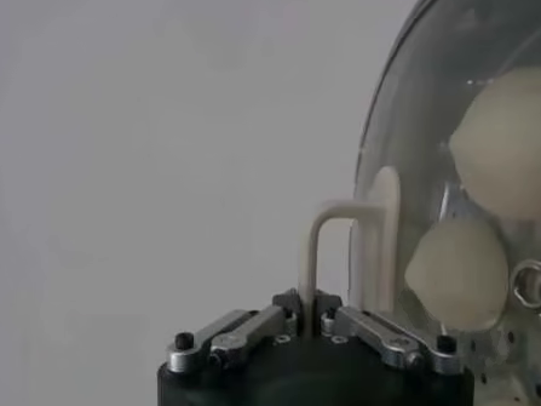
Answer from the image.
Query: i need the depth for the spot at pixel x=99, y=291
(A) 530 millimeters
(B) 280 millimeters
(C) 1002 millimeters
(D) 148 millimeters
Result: A
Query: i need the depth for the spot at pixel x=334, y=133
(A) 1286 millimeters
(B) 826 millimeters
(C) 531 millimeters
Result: C
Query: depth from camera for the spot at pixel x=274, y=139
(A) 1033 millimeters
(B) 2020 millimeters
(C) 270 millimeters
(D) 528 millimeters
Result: D
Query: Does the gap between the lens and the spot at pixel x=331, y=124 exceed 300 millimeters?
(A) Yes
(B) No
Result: A
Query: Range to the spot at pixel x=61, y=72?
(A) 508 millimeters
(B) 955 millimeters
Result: A
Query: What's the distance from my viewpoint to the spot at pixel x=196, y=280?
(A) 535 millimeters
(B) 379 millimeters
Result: A
